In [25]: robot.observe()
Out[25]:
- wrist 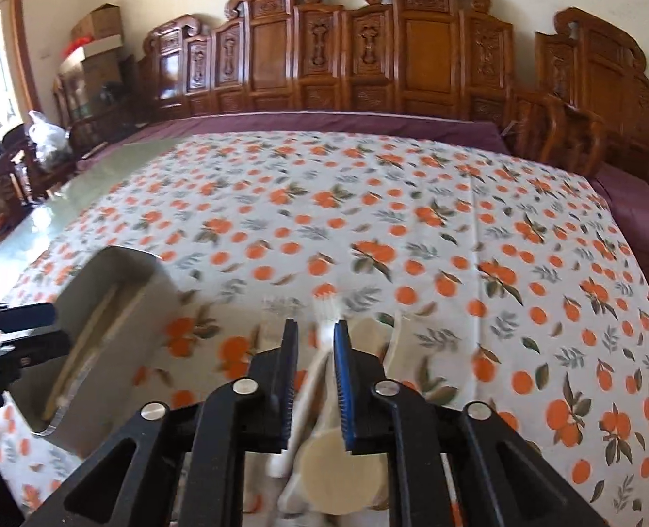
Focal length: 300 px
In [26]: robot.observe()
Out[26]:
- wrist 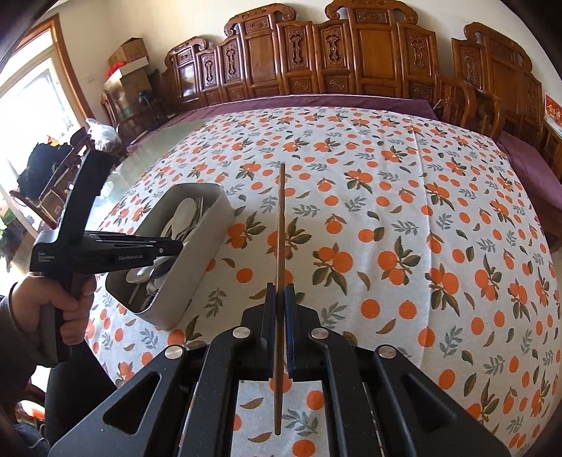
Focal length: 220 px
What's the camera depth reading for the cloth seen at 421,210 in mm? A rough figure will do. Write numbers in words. two hundred fifty-seven millimetres
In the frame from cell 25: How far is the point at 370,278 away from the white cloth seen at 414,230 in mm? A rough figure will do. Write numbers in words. ninety-four millimetres
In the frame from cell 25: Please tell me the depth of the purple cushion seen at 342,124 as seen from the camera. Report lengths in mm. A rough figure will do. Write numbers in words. nine hundred seventy-eight millimetres
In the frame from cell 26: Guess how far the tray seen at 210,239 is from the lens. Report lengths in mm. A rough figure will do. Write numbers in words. two hundred sixty-nine millimetres
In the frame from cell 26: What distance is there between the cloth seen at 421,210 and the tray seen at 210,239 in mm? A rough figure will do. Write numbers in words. two hundred ninety-three millimetres
